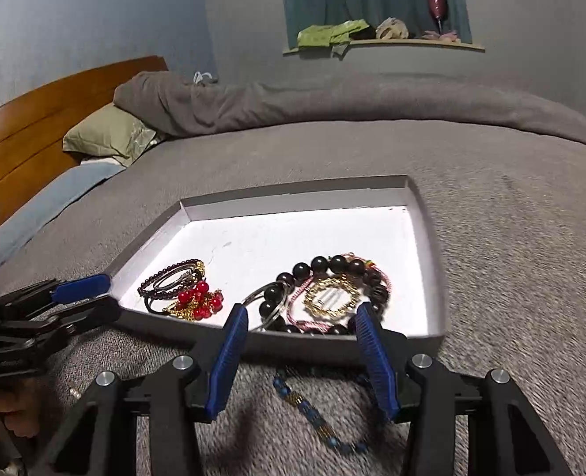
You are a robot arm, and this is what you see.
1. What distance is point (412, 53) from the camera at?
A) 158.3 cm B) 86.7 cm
A) 158.3 cm
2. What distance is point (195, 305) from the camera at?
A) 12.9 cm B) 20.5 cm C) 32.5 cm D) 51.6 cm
B) 20.5 cm
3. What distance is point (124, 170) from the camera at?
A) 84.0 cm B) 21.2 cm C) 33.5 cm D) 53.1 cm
A) 84.0 cm
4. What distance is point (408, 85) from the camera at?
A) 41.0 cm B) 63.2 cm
B) 63.2 cm
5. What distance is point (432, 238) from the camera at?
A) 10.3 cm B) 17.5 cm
B) 17.5 cm
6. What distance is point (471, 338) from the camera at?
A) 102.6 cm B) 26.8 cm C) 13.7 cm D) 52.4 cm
C) 13.7 cm
